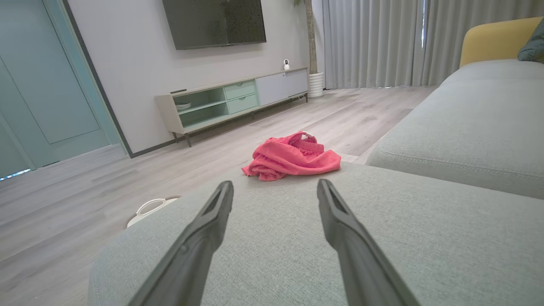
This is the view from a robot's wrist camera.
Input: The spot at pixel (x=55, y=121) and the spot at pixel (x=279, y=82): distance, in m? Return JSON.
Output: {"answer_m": 2.67}
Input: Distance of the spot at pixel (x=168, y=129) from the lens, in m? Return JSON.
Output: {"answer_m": 2.17}
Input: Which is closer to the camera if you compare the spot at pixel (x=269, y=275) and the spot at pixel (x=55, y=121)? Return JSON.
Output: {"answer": "spot at pixel (x=269, y=275)"}
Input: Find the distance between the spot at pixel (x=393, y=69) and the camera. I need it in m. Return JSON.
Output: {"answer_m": 3.18}
